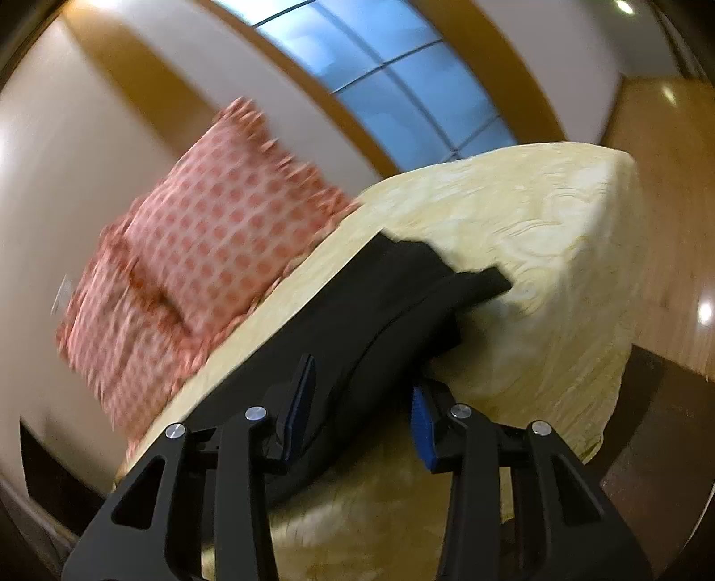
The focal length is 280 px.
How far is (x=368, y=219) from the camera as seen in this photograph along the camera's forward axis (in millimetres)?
375

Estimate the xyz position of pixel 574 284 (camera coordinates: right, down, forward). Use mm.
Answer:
(102, -3, 100)

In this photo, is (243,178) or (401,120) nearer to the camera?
(243,178)

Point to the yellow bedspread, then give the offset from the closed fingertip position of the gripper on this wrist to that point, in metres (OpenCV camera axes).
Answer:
[557, 250], offset (0.094, -0.056, -0.024)

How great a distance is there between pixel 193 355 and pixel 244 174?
393 millimetres

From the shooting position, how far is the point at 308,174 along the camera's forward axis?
1.781 ft

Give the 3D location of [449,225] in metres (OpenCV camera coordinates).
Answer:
(0.070, -0.050, 0.195)

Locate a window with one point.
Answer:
(393, 80)

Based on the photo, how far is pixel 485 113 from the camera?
1124mm

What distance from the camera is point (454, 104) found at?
1060 millimetres

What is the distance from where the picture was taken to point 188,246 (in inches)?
18.21

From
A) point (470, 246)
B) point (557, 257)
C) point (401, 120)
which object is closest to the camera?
point (557, 257)

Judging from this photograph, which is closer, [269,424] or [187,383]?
[269,424]

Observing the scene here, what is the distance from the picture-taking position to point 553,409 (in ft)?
0.291

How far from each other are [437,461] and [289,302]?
0.301 m

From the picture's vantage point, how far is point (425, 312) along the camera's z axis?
0.113 metres

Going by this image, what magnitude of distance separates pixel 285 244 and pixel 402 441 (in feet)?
1.437

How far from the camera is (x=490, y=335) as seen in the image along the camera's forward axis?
10.6 centimetres

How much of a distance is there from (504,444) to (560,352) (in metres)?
0.059
